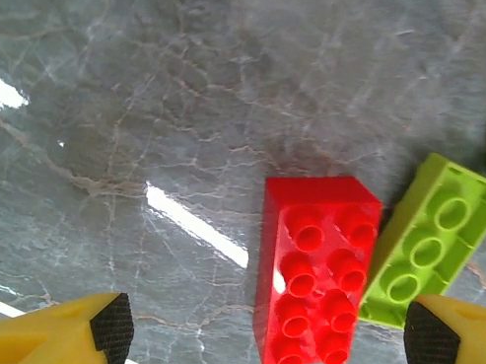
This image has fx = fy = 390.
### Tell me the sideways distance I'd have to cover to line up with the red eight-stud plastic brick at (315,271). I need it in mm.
For the red eight-stud plastic brick at (315,271): 15 mm right.

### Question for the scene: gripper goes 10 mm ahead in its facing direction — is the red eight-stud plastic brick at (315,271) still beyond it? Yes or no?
Yes.

